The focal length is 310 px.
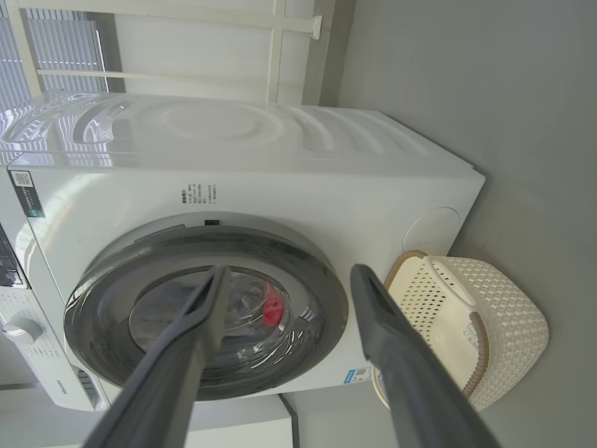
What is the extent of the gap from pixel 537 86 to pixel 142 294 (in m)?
0.688

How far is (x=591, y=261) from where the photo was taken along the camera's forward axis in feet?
1.308

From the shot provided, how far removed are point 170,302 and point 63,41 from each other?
117.7 centimetres

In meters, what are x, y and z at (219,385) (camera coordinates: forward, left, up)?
(0.648, 0.179, -0.363)

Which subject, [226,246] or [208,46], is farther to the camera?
[208,46]

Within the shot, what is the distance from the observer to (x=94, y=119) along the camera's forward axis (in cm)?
54.2

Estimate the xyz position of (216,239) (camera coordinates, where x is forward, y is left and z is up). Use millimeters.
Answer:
(413, 114, -22)

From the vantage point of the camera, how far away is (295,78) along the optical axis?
1357 mm

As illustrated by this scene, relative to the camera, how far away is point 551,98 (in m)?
0.454

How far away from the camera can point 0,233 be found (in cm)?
39.6

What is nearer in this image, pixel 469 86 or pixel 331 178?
pixel 331 178

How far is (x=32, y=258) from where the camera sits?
1.391ft

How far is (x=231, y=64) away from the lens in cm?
125.6

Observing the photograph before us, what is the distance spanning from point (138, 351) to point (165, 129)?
0.423 m

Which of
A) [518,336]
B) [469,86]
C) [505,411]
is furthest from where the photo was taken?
[469,86]

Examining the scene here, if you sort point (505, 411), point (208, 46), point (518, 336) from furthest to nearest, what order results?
point (208, 46), point (505, 411), point (518, 336)

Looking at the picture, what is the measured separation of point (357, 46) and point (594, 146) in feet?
2.803

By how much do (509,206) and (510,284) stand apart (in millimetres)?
131

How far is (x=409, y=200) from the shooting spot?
518mm

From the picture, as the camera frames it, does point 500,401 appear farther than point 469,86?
No

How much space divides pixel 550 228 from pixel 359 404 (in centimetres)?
88.9

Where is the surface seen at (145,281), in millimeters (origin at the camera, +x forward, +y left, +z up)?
(455, 238, -89)

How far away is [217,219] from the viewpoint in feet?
1.538
